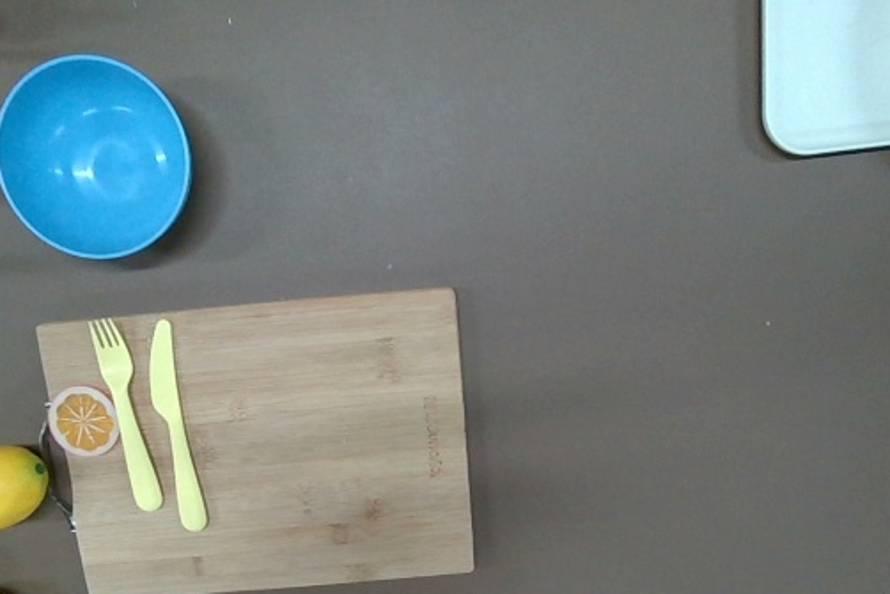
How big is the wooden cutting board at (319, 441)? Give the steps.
Real size: about 32.5 cm
Edge pixels: (67, 462), (463, 430)
Size in the image = sqrt((463 - 67)^2 + (462 - 430)^2) = 397 px
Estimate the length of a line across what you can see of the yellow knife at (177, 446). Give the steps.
Real size: about 16.9 cm
Edge pixels: (154, 328), (194, 530)
Size in the image = sqrt((194 - 154)^2 + (530 - 328)^2) = 206 px
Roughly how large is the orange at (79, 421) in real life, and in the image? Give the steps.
Real size: about 5.5 cm
Edge pixels: (48, 421), (116, 421)
Size in the image = 116 - 48 = 68 px
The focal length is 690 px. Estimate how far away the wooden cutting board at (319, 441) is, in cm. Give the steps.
Depth = focal length * real size / size in the image = 690 * 32.5 / 397 = 56.5 cm
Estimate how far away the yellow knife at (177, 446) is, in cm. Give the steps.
Depth = focal length * real size / size in the image = 690 * 16.9 / 206 = 56.6 cm
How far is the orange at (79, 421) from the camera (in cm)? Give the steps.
Depth = focal length * real size / size in the image = 690 * 5.5 / 68 = 55.8 cm
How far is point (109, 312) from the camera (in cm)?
54.9
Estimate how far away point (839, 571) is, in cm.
59.7
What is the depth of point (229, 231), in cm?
53.6
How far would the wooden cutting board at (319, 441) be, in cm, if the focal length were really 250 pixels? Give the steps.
Depth = focal length * real size / size in the image = 250 * 32.5 / 397 = 20.5 cm
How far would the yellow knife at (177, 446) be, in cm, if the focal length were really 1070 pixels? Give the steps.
Depth = focal length * real size / size in the image = 1070 * 16.9 / 206 = 87.8 cm
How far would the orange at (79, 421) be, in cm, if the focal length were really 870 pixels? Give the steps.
Depth = focal length * real size / size in the image = 870 * 5.5 / 68 = 70.4 cm
